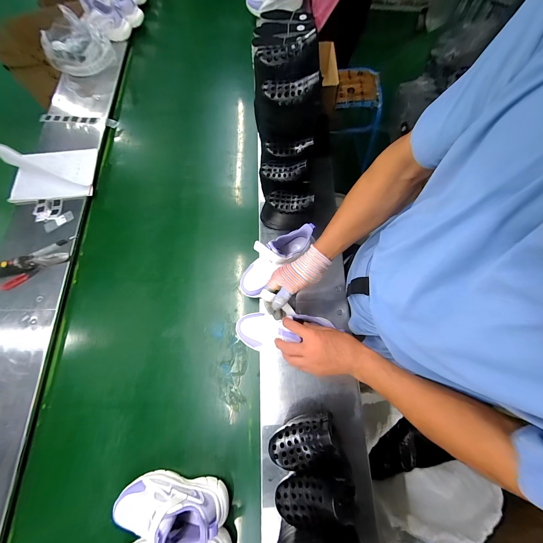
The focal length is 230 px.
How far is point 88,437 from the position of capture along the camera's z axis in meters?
0.56

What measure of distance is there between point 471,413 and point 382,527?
865 millimetres

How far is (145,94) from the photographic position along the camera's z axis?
1.08 metres

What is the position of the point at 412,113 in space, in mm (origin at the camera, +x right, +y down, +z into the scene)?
(855, -960, 1388)

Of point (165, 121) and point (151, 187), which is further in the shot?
point (165, 121)

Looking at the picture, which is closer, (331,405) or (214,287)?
(331,405)

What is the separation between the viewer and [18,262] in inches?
25.26

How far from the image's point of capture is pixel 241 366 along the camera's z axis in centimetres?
59.7

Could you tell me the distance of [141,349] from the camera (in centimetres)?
62.5

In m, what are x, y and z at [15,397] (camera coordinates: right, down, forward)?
(-0.661, 0.326, 0.590)

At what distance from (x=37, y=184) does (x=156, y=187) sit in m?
0.36

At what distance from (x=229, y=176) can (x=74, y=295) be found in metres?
0.59

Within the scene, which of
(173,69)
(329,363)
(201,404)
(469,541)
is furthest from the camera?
(173,69)

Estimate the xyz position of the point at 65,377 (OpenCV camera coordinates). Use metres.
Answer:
(-0.535, 0.274, 0.594)

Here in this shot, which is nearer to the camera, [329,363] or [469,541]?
[329,363]

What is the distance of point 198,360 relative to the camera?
62.0 cm

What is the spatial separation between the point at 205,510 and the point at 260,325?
371 mm

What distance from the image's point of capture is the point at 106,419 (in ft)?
1.89

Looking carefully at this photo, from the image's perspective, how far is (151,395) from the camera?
1.941 ft

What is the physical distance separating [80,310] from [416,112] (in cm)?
191.7

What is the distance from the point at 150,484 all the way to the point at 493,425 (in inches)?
25.46

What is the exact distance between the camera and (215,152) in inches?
32.05

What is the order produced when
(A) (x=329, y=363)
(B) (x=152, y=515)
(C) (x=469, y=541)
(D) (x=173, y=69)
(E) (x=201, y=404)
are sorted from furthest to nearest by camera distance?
(D) (x=173, y=69), (C) (x=469, y=541), (E) (x=201, y=404), (B) (x=152, y=515), (A) (x=329, y=363)
